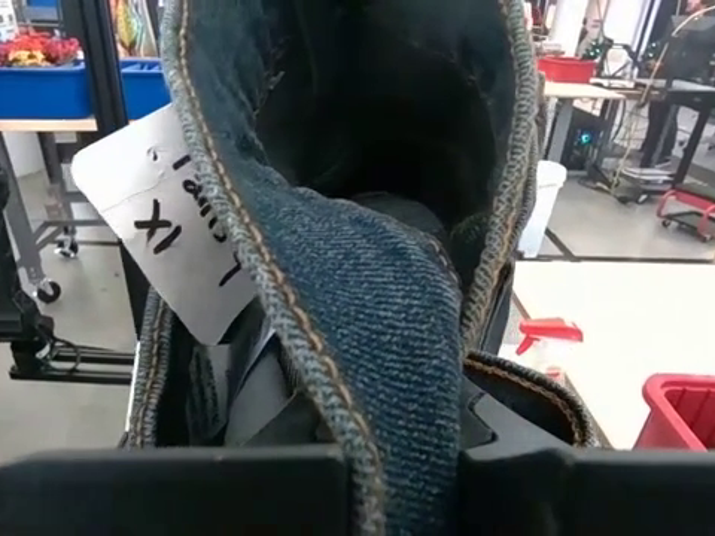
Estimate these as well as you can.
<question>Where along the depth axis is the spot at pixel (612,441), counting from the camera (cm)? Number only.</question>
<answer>80.5</answer>
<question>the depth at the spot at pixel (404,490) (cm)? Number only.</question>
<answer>6.0</answer>
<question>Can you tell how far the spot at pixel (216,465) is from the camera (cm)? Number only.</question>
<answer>3.3</answer>
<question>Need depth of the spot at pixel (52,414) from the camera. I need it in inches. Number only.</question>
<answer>74.0</answer>
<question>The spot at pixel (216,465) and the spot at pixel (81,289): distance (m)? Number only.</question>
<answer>2.888</answer>
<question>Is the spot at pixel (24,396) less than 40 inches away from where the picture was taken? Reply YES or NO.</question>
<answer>NO.</answer>
